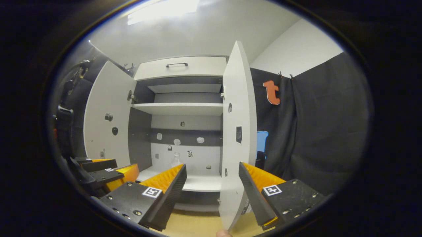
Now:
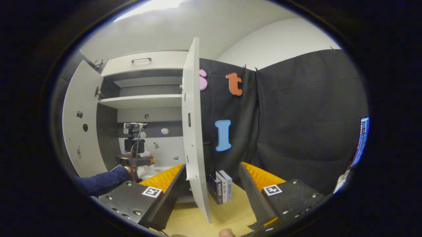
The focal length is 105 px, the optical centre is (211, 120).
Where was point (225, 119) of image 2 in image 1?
[263, 130]
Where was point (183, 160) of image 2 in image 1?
[217, 171]
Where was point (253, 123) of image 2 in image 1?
[289, 135]
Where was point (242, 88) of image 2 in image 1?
[279, 97]
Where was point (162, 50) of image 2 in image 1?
[198, 56]
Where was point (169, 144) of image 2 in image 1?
[203, 153]
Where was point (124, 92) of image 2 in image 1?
[159, 98]
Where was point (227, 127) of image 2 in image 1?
[264, 138]
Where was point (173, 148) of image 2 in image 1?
[207, 158]
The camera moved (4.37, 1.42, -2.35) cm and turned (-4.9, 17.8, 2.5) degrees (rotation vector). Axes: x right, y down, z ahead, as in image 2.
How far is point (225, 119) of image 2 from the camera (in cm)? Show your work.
In image 1: (263, 130)
Lens distortion: too large to triangulate
Depth by eye ~ 90.1 cm
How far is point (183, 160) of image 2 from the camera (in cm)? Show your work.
In image 1: (217, 171)
Lens distortion: too large to triangulate
Depth by eye ~ 72.5 cm
